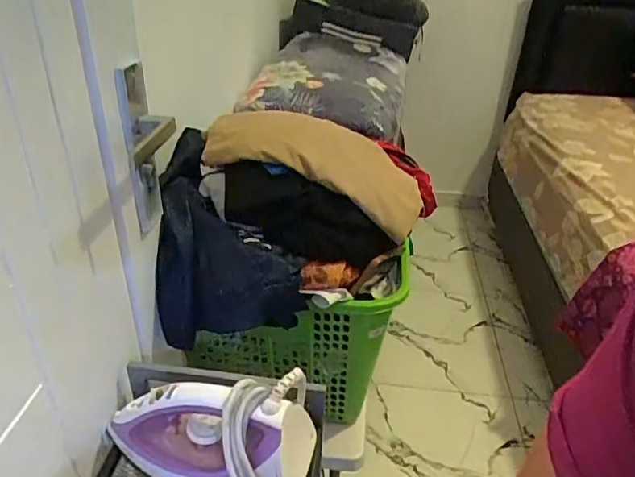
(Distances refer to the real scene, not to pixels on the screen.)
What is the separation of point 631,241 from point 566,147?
0.532m

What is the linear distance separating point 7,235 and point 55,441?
22.8 cm

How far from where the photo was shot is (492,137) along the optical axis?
7.437 feet

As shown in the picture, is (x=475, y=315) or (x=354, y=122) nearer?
(x=354, y=122)

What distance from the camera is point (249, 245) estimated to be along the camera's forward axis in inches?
28.24

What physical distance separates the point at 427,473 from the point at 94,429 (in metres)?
0.981

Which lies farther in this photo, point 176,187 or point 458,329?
point 458,329

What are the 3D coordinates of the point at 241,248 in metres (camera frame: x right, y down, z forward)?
(-0.104, 0.014, 0.713)

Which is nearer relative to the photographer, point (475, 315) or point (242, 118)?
point (242, 118)

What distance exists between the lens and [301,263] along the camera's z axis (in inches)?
28.99

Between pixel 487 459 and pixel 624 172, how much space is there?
88.9 centimetres

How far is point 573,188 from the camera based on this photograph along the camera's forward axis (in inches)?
57.92

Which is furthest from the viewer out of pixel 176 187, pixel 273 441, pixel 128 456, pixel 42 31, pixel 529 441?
pixel 529 441

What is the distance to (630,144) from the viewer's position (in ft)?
5.255

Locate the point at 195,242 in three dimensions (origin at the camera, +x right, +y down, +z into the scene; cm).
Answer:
(-16.3, 0.5, 69.8)

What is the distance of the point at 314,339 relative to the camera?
0.826 metres

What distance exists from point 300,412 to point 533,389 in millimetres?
1260

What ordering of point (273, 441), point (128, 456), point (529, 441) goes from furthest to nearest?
point (529, 441) → point (128, 456) → point (273, 441)

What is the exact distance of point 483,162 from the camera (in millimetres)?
2259

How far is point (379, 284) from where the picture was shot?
34.45 inches

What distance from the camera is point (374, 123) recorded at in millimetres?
1219

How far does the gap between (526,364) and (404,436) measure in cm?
51.5

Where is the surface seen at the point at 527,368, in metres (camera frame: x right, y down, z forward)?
(0.663, 0.411, 1.655)
